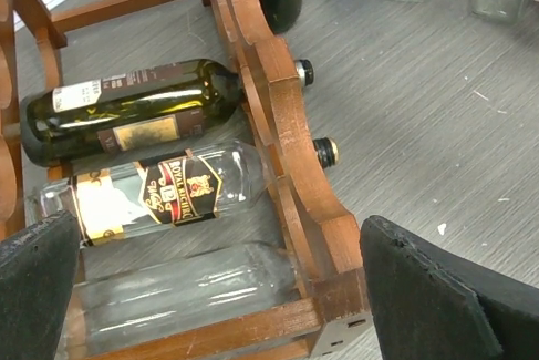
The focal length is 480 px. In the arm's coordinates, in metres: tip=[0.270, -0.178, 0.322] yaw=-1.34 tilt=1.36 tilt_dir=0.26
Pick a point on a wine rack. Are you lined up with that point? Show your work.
Wine rack: pixel (306, 328)
Going straight down, the gripper lands at: (271, 346)
Offset right in the image ≈ 0.026 m
Offset up in the image ≈ -0.024 m (measured in the arm's xy plane; from this camera angle, the point appears above the landing spot)
Image right, in the arm's axes = (cos(yaw), sin(yaw)) = (cos(-1.34), sin(-1.34)) = (0.229, -0.973)
Image up, in the arm's axes = (-sin(yaw), cos(yaw)) = (0.973, 0.229)
Move = offset right * image right + offset up * image up = 0.026 * (0.229, -0.973) + (-0.024) * (0.973, 0.229) = (-0.017, -0.031) m
New position = tip + move = (0.270, -0.178) + (-0.017, -0.031) = (0.253, -0.209) m
Length of the move = sqrt((-0.017)^2 + (-0.031)^2) = 0.035 m
Lined up (within 0.02 m)? 0.035 >= 0.02, so no
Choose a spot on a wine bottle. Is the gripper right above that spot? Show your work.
Wine bottle: pixel (155, 105)
Going straight down, the gripper lands at: (271, 346)
Offset right in the image ≈ -0.095 m
Offset up in the image ≈ 0.204 m
Image right, in the arm's axes = (cos(yaw), sin(yaw)) = (cos(-1.34), sin(-1.34)) = (0.229, -0.973)
Image up, in the arm's axes = (-sin(yaw), cos(yaw)) = (0.973, 0.229)
Move = offset right * image right + offset up * image up = -0.095 * (0.229, -0.973) + 0.204 * (0.973, 0.229) = (0.177, 0.139) m
New position = tip + move = (0.270, -0.178) + (0.177, 0.139) = (0.447, -0.039) m
Length of the move = sqrt(0.177^2 + 0.139^2) = 0.225 m
Lined up (within 0.02 m)? 0.225 >= 0.02, so no
